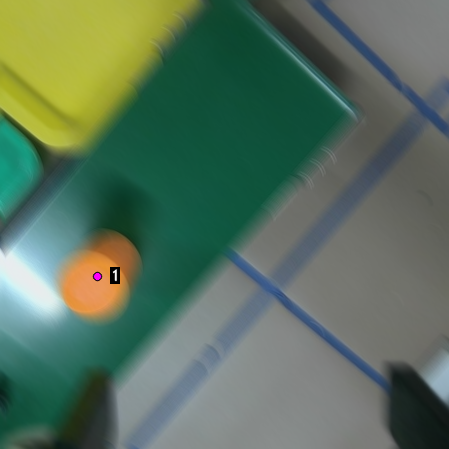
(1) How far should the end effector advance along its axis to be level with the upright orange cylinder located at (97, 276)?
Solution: 15.6 centimetres
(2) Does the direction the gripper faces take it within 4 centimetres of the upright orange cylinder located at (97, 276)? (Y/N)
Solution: N
